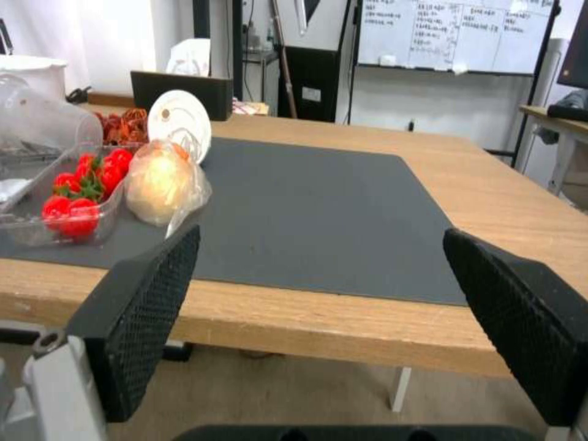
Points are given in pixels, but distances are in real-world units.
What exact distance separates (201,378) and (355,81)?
7.719 feet

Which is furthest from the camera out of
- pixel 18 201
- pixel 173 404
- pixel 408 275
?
pixel 173 404

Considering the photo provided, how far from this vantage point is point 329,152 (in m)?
0.572

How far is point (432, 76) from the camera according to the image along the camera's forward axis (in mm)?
2712

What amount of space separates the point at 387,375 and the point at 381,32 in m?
1.979

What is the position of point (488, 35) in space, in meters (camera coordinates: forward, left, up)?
(2.321, -1.528, 1.107)

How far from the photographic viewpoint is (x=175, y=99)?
0.422 m

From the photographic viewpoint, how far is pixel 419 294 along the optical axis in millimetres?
251

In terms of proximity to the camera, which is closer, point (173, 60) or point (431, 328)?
point (431, 328)

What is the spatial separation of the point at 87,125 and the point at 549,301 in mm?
537

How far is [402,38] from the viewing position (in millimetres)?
2333

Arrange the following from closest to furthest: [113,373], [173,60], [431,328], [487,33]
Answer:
1. [113,373]
2. [431,328]
3. [173,60]
4. [487,33]

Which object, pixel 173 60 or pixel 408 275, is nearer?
pixel 408 275

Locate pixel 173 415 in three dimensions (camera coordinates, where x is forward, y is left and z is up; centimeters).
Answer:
(96.6, 39.7, -47.2)

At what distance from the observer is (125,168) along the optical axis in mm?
396

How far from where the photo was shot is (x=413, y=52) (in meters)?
2.364

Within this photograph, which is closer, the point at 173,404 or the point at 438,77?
the point at 173,404

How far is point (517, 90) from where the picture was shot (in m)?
2.743

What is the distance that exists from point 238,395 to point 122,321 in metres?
1.074

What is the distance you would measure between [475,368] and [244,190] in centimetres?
29.7

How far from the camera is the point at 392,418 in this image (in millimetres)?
1022

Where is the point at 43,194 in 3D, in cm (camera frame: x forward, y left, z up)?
(33.4, 28.4, 2.4)

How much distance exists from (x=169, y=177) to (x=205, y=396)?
0.872 m
